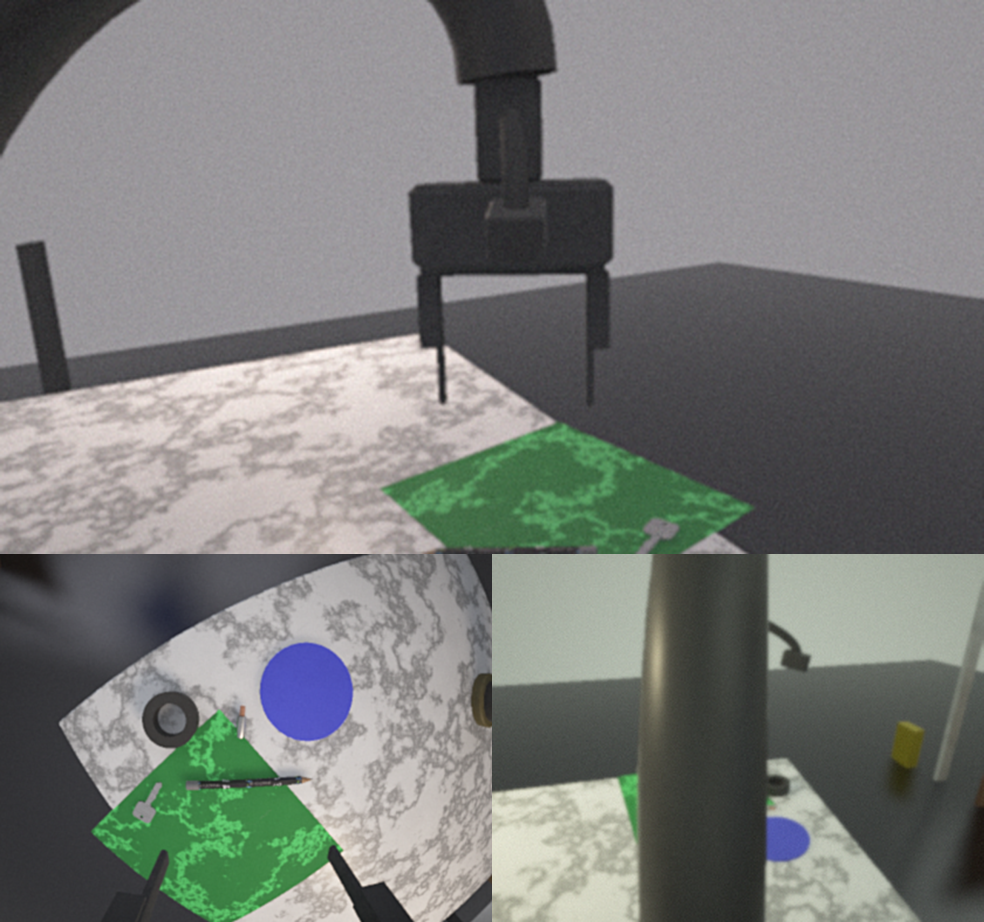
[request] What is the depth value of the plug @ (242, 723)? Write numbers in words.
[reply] twenty-four centimetres
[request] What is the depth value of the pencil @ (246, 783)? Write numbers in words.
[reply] twenty-five centimetres
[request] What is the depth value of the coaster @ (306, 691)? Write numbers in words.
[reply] twenty-five centimetres
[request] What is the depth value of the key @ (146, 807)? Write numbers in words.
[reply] twenty-six centimetres
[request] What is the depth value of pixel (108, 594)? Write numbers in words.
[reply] eighty-four centimetres
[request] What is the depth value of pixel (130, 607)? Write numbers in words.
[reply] eighty-seven centimetres
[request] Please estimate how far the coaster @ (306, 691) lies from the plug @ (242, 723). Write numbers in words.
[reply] seven centimetres
